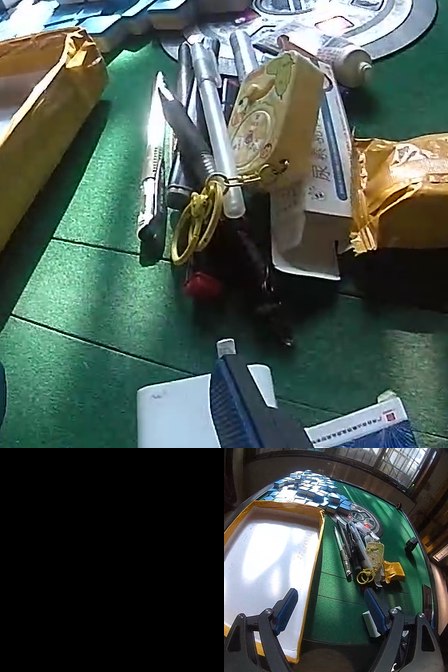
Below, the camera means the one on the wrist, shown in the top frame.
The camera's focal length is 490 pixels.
<question>Quick one: depth of the blue booklet seen at [377, 440]?</question>
<answer>Approximately 0.121 m.</answer>
<question>Of the white carton seen at [320, 191] and the surface at [190, 36], is the latter farther from the camera? (yes/no)</question>
<answer>Yes.</answer>
<question>Depth-wise, the yellow keychain toy seen at [265, 118] or the surface at [26, 242]: which comes first?</question>
<answer>The yellow keychain toy seen at [265, 118] is closer.</answer>
